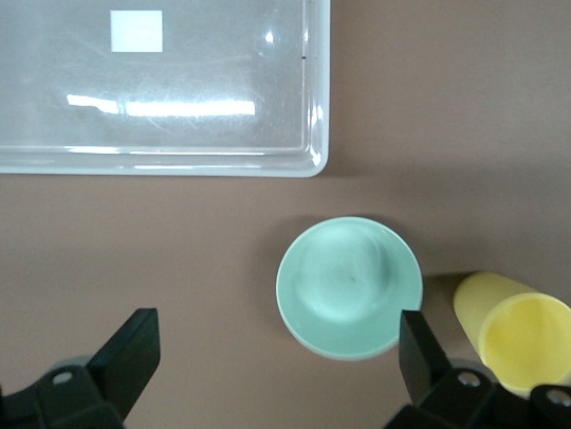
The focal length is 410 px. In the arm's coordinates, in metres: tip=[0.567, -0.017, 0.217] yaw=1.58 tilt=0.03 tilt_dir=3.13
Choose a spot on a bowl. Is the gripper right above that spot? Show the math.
Bowl: pixel (350, 286)
Where the gripper would land: (293, 240)
Gap right in the picture ≈ 0.052 m
Gap up in the picture ≈ -0.050 m
Picture right, in the arm's axes = (cos(yaw), sin(yaw)) = (cos(1.58), sin(1.58)) = (-0.009, 1.000)
Picture up, in the arm's axes = (-sin(yaw), cos(yaw)) = (-1.000, -0.009)
Move = gap right × picture right + gap up × picture up = 0.052 × (-0.009, 1.000) + (-0.050) × (-1.000, -0.009) = (0.050, 0.052) m
Goal = tip + move = (0.567, -0.017) + (0.050, 0.052) = (0.617, 0.035) m
Distance to move = √(0.050² + 0.052²) = 0.072 m
Lined up (within 0.02 m)? 0.072 ≥ 0.02, so no
